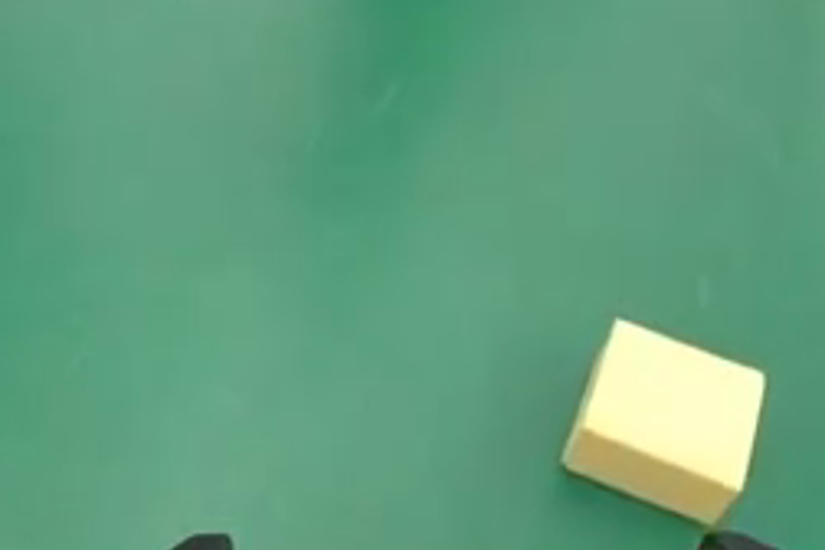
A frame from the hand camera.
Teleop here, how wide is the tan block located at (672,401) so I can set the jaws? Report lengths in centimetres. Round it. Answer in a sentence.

The tan block located at (672,401) is approximately 3 centimetres in width.

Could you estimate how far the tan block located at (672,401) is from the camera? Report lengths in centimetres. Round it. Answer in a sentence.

The tan block located at (672,401) lies at roughly 20 centimetres from the camera.

